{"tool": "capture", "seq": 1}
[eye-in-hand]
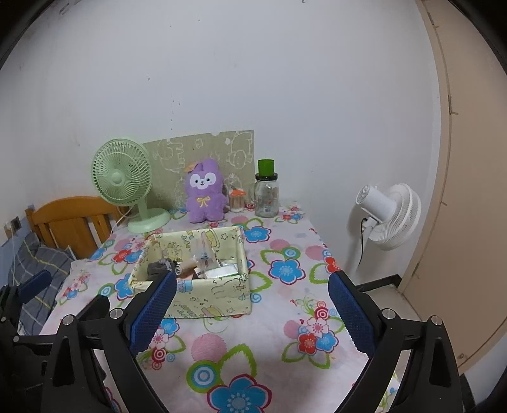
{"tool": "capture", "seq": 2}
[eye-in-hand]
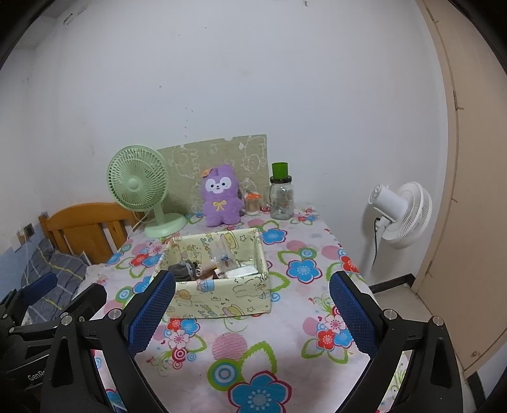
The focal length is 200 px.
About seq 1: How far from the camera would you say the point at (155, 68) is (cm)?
It's about 50.2 cm away.
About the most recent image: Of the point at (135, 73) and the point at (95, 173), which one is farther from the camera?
The point at (95, 173) is the more distant one.
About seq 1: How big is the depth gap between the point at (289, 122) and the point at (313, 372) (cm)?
The point at (289, 122) sits 44.5 cm further back.
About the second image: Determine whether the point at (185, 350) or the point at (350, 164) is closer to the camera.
The point at (185, 350), I think.
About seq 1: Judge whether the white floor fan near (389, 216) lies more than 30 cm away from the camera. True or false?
true
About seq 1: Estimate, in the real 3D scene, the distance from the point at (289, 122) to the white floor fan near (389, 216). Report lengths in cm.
52.0 cm or so.
